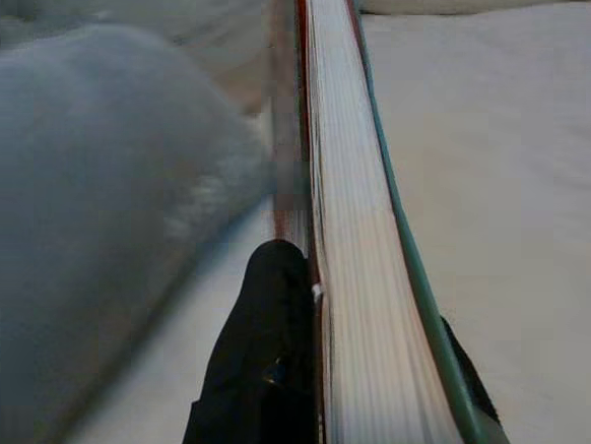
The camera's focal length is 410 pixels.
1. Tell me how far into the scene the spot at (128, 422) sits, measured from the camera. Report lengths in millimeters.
Roughly 252 mm from the viewpoint.
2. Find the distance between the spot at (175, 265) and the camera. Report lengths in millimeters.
Depth: 304 mm.
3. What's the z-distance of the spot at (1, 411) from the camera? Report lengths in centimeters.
Depth: 20.0 cm.
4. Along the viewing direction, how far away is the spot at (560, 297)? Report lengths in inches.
About 11.6 in from the camera.
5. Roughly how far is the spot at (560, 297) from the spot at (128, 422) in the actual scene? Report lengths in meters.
Just about 0.306 m.
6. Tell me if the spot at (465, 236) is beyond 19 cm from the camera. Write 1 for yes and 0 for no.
1
